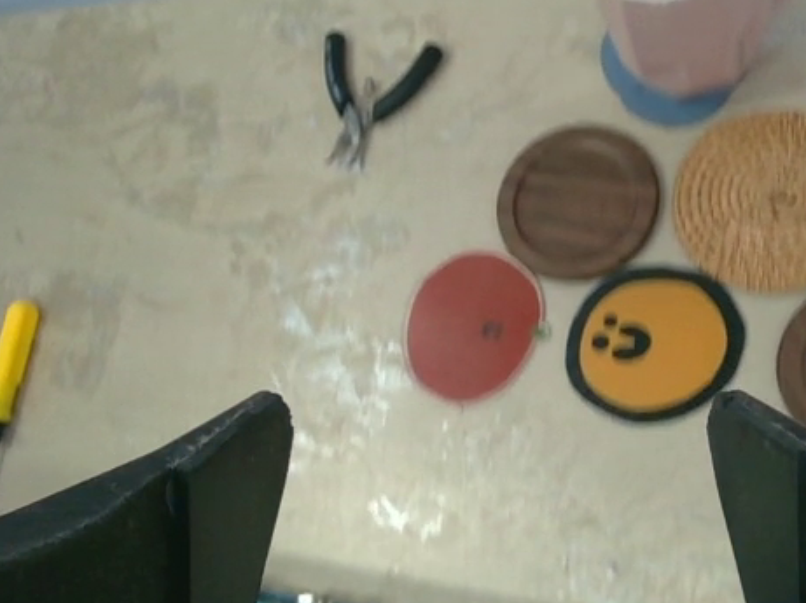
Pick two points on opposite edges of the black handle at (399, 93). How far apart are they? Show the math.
True size: about 5.8 cm
Edge pixels: (375, 121), (439, 49)
Apparent size = sqrt((439 - 375)^2 + (121 - 49)^2) = 96 px
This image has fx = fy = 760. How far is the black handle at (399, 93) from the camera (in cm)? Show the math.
Distance from the camera = focal length * true size / apparent size = 760 * 5.8 / 96 = 45.9 cm
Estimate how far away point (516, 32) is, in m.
0.46
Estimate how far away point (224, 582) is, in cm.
11.4
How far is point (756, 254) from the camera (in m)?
0.38
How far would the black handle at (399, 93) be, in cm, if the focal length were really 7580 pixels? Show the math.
Distance from the camera = focal length * true size / apparent size = 7580 * 5.8 / 96 = 458.0 cm
